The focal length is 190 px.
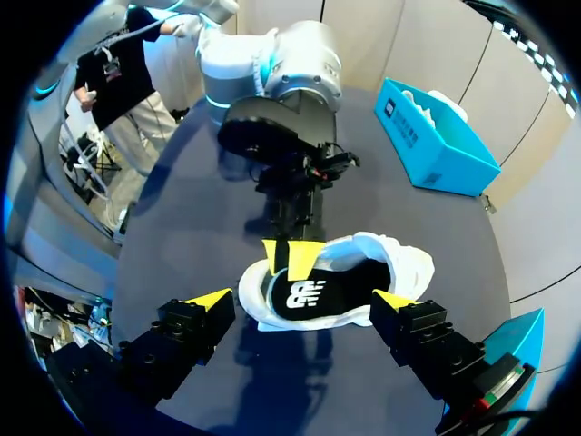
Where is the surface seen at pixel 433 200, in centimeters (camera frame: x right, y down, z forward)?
(31.9, -5.7, 38.9)

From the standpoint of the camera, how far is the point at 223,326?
0.09 metres

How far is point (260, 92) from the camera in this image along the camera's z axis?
205 mm

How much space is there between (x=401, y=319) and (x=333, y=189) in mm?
317

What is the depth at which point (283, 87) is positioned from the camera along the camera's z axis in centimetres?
16.9

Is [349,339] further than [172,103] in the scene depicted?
No

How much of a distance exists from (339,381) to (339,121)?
0.60 m

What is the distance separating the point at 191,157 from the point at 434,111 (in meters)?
0.83

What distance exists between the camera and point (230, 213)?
12.54 inches

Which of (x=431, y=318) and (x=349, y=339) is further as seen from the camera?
(x=349, y=339)

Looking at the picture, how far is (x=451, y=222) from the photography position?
1.191 feet

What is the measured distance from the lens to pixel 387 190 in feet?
1.25

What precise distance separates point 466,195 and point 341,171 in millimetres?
533

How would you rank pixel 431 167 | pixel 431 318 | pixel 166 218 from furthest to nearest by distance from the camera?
pixel 431 167
pixel 166 218
pixel 431 318

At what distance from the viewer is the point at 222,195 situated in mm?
335

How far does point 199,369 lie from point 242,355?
79 millimetres

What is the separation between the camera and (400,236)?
33.1 centimetres

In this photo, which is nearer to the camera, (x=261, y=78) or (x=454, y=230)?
(x=261, y=78)

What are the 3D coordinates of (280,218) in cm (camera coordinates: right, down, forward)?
(-2.2, -0.5, 18.3)

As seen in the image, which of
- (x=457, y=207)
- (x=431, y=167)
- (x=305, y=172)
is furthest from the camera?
(x=457, y=207)

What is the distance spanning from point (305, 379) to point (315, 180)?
10.27 inches

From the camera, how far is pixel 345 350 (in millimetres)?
230

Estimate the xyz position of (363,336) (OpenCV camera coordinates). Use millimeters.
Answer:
(90, 170, 241)
